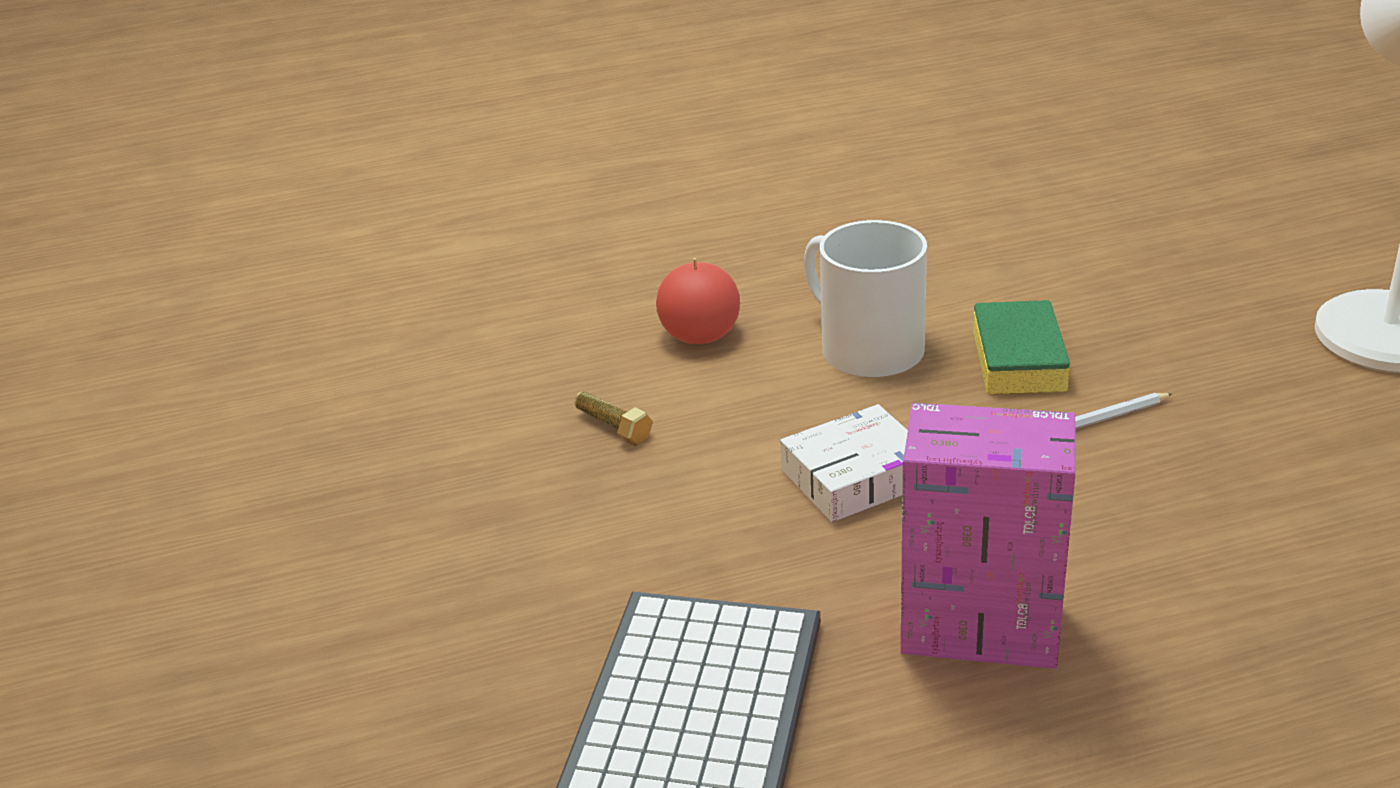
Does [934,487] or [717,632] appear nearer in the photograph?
[934,487]

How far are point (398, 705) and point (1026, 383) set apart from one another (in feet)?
1.814

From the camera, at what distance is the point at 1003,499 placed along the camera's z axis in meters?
0.855

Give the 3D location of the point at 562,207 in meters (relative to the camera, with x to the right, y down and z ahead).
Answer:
(-0.143, -0.194, 1.509)

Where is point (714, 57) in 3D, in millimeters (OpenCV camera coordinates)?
(18, -423, 1826)

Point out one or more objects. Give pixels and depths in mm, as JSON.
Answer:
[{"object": "box", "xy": [848, 462], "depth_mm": 1067}, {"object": "bolt", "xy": [616, 417], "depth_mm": 1156}]

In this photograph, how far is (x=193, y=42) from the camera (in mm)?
2005

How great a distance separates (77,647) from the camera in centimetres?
100.2

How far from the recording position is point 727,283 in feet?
4.075

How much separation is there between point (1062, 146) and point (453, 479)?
0.784 metres

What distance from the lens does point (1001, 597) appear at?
89.8cm

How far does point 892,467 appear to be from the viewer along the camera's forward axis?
105.9 centimetres

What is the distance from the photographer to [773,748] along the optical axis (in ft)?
2.842

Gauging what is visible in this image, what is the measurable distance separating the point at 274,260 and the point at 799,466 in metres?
0.653

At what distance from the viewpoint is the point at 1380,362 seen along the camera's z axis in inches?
45.56

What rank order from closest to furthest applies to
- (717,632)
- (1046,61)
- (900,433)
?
(717,632)
(900,433)
(1046,61)

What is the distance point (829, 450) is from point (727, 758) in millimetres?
293

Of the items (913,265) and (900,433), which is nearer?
(900,433)
